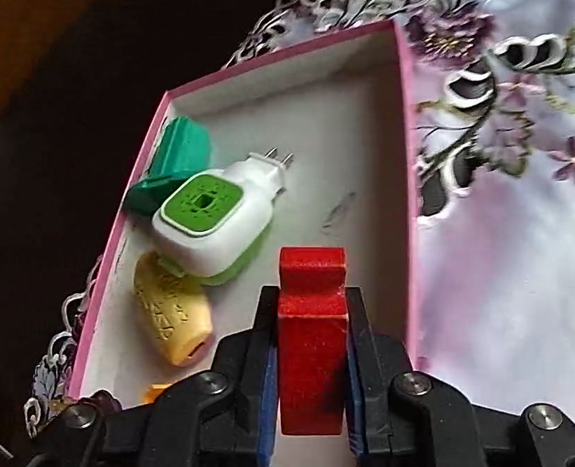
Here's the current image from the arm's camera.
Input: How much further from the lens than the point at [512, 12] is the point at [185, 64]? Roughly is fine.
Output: Seen from the camera, the point at [185, 64] lies further off than the point at [512, 12] by about 16 cm.
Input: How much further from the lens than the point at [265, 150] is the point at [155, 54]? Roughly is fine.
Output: Seen from the camera, the point at [155, 54] lies further off than the point at [265, 150] by about 16 cm.
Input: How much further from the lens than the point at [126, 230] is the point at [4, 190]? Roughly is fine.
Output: Seen from the camera, the point at [4, 190] lies further off than the point at [126, 230] by about 22 cm.
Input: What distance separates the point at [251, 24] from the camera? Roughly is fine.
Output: Seen from the camera, the point at [251, 24] lies at a depth of 37 cm.
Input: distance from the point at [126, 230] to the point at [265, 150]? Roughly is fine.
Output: From the point at [126, 230] to the point at [265, 150] it is 11 cm.
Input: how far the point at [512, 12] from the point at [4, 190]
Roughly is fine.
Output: The actual distance between the point at [512, 12] and the point at [4, 190] is close to 61 cm.
